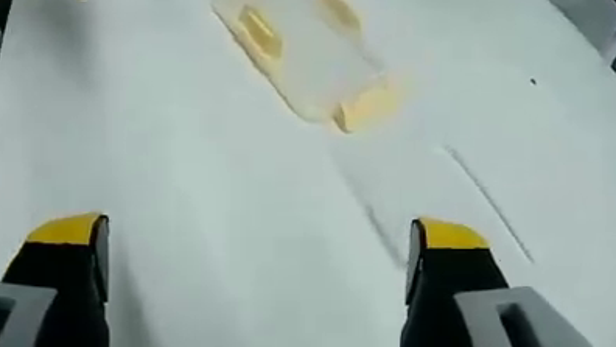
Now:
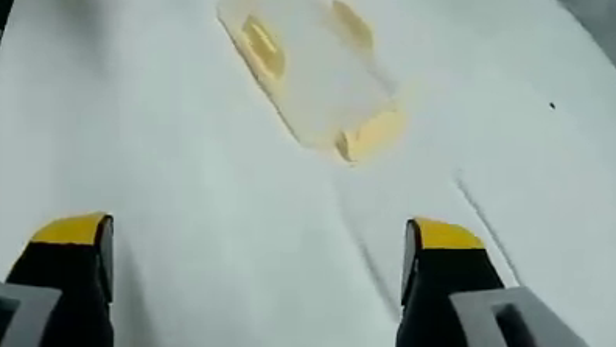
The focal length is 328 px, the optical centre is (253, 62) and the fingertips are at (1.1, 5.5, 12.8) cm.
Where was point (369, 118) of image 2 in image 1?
[360, 93]
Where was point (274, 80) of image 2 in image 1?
[272, 61]
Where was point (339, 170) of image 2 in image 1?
[337, 140]
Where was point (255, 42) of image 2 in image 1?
[252, 29]
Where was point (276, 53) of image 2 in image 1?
[272, 37]
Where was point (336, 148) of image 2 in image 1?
[334, 121]
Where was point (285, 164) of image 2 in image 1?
[288, 137]
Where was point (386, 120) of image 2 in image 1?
[377, 95]
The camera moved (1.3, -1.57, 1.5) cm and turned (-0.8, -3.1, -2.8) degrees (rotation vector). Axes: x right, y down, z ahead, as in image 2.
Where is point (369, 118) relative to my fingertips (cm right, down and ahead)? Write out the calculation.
In image 1: (360, 93)
Lens distortion: small
With the camera's turn undone = (360, 93) rotated by (0.8, 3.1, 2.8) degrees = (378, 95)
Disparity in y = 95 - 118 = -23 px
Pixels from centre = 95 - 62 = 33 px
Depth = (focal length × move down - pixels from centre × move ahead) / disparity = (328 × (-1.57) - 33 × 1.5) / (-23) = (-514.96 - 49.5) / (-23) = -564.46 / (-23) = 24.5 cm
Right of the camera ≈ 9.2 cm
Down from the camera ≈ 4.4 cm
From the fingertips = (right, down, depth) - fingertips = (9.2, 4.4, 24.5) - (1.1, 5.5, 12.8) = (8.1, -1.1, 11.7) cm
Between the fingers? no
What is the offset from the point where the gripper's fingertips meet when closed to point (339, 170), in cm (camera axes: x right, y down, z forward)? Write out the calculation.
In image 1: (337, 140)
Lens distortion: too large to triangulate
Depth by eye ≈ 21.1 cm
Right of the camera ≈ 6.0 cm
Down from the camera ≈ 7.4 cm
From the fingertips = (right, down, depth) - fingertips = (6.0, 7.4, 21.1) - (1.1, 5.5, 12.8) = (4.9, 1.9, 8.3) cm
Between the fingers? no
